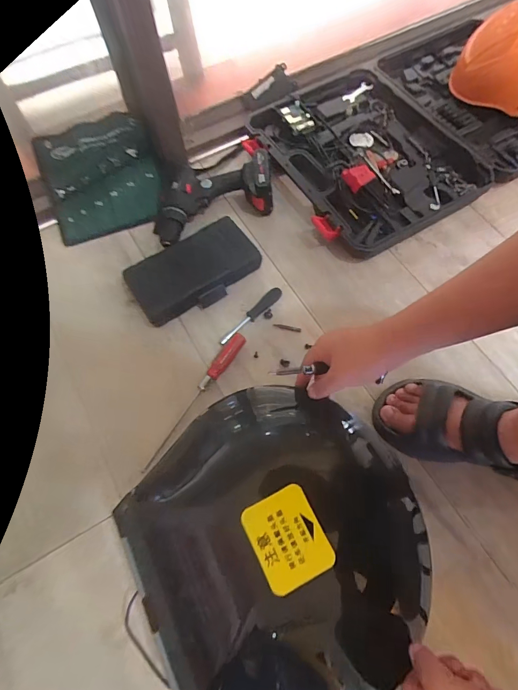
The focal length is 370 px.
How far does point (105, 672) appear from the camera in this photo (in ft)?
1.509

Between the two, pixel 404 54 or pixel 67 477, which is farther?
pixel 404 54

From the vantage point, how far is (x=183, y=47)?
0.809 meters

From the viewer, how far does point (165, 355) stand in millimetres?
626

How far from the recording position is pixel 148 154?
74.5 cm

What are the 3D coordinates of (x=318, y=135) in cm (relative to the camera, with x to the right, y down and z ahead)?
(12.3, -43.2, 76.5)

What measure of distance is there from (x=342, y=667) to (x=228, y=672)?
0.121m

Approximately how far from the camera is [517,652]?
469 millimetres

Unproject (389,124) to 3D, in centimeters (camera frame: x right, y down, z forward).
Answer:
(28.3, -48.1, 80.8)

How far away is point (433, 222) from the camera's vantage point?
2.340ft

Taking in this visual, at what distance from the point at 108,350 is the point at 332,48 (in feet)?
3.381

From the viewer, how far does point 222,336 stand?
0.632 meters

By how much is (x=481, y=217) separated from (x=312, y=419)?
0.564m

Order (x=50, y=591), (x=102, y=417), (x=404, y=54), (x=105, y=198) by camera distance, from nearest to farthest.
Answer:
1. (x=50, y=591)
2. (x=102, y=417)
3. (x=105, y=198)
4. (x=404, y=54)

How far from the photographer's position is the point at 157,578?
0.379m

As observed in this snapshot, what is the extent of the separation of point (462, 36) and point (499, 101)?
0.961ft

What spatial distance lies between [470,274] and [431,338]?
65 millimetres

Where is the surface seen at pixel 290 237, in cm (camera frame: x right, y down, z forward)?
(6.0, -20.7, 71.6)

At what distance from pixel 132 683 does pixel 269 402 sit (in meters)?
0.380

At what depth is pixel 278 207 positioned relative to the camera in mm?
744

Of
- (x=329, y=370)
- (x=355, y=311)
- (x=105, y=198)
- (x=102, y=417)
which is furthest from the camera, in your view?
(x=105, y=198)

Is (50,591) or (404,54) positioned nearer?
(50,591)
